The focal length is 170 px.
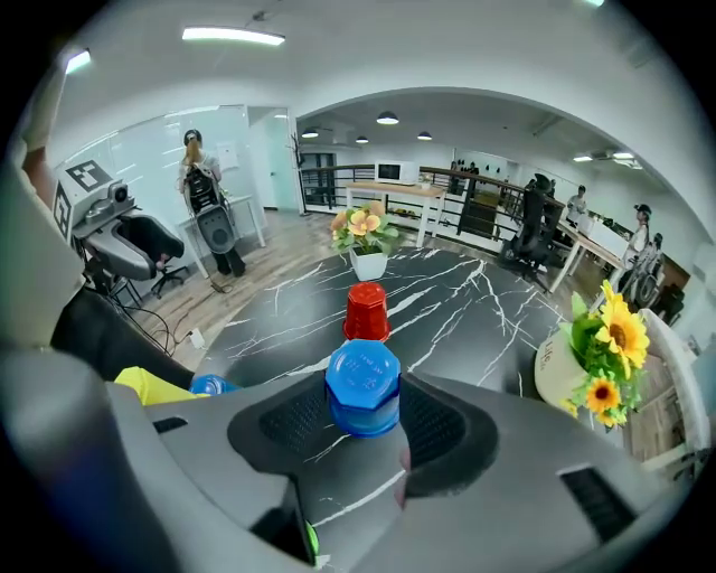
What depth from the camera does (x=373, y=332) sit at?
24.0 cm

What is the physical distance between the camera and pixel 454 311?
0.984ft

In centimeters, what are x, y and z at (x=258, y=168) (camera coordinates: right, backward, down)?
(-231.2, -296.5, -273.8)

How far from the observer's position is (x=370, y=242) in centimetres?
31.0

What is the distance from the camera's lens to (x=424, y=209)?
1.54 meters

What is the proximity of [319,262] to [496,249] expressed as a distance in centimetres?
280.3

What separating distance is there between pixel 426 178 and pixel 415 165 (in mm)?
363

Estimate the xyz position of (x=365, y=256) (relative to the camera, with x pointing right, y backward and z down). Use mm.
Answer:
(7, -327, -65)

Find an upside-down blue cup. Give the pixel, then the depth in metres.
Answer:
[363, 386], 0.104 metres

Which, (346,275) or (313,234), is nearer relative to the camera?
(346,275)

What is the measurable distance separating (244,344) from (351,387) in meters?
0.24

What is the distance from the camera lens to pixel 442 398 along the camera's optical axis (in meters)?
0.07

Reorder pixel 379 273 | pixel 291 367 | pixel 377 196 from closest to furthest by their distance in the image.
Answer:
pixel 291 367 → pixel 379 273 → pixel 377 196

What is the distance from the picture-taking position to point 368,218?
30.3cm

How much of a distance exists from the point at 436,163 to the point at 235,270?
4.76m

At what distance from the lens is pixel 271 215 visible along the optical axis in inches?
148.85

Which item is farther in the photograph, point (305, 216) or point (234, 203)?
point (305, 216)

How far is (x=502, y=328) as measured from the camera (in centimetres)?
26.1

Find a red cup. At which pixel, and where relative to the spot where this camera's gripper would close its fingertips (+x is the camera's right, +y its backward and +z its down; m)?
(367, 312), offset (0.014, -0.112, -0.023)
